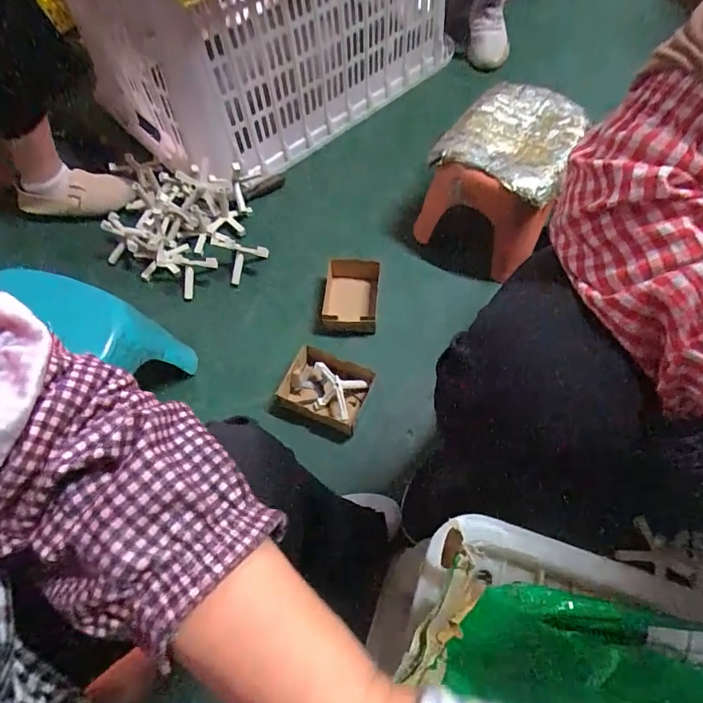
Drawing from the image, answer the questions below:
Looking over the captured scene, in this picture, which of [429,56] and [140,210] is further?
[429,56]

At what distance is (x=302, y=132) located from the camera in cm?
106.9

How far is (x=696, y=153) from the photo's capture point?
24.9 centimetres

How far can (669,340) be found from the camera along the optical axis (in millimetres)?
256

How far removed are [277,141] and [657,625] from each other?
104.2 centimetres

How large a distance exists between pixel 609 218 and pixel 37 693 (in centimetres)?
50.1

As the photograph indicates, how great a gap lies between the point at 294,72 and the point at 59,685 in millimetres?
1009

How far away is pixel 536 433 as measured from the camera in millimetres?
660

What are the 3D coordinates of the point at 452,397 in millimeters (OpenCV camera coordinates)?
(155, 71, 699)

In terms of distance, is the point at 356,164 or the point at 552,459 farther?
the point at 356,164

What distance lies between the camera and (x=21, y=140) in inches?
32.70

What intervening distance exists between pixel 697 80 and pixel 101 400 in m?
0.355

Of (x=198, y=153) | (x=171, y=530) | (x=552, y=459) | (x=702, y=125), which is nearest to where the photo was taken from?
(x=171, y=530)

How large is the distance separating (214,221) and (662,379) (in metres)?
0.903

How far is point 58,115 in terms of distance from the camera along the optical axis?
965mm

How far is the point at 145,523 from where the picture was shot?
0.193 metres

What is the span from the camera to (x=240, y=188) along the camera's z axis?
982mm

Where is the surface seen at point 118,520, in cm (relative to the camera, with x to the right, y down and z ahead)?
(-9.7, 7.0, 18.9)

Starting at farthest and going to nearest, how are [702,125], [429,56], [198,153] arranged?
[429,56], [198,153], [702,125]

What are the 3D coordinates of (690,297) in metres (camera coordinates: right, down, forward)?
(0.181, -0.029, 0.243)

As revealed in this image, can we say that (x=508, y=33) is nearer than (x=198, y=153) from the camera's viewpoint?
No

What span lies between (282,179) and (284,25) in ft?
0.962

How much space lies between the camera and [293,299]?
2.909 feet
